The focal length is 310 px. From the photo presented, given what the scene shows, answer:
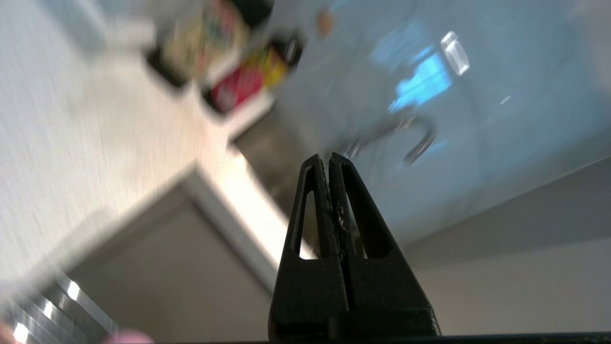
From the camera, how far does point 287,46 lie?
0.515 meters

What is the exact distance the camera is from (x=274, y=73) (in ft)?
1.716

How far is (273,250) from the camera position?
536 mm

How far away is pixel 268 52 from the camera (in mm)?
508

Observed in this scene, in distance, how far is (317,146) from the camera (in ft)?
3.062
